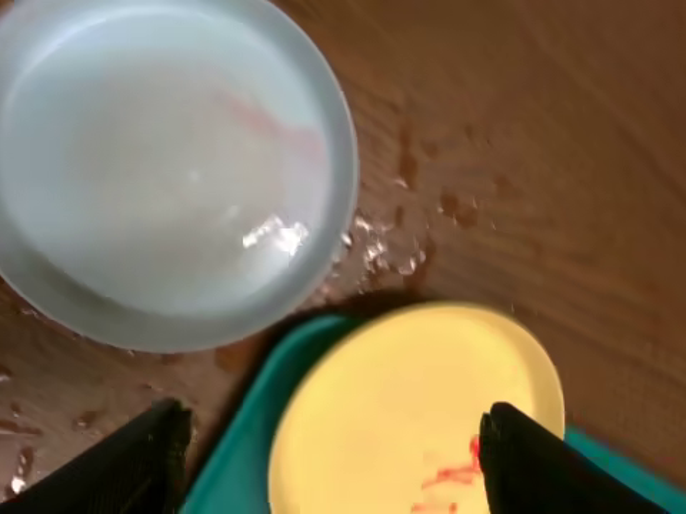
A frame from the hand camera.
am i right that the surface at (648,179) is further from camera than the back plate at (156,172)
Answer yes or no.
yes
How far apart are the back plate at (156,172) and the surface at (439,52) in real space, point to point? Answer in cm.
~18.1 centimeters
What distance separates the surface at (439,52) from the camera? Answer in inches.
11.2 inches from the camera.
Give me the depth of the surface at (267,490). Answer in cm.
Close to 24.4 centimeters.
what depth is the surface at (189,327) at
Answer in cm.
Approximately 24.2 centimeters.
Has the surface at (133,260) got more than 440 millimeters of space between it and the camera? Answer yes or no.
no
